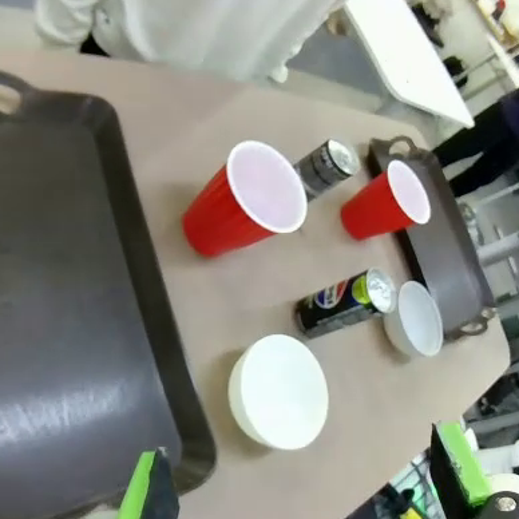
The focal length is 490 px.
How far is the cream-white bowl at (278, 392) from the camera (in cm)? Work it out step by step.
Physical size ≈ 11.3 cm
Edge pixels: (278, 335), (278, 450)
Size in the image = 450 - 335 = 115 px
Depth = focal length × physical size / size in the image = 490 × 11.3 / 115 = 48.1 cm
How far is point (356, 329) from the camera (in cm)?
64.7
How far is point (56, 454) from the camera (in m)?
0.332
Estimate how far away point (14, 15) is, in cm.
138.6
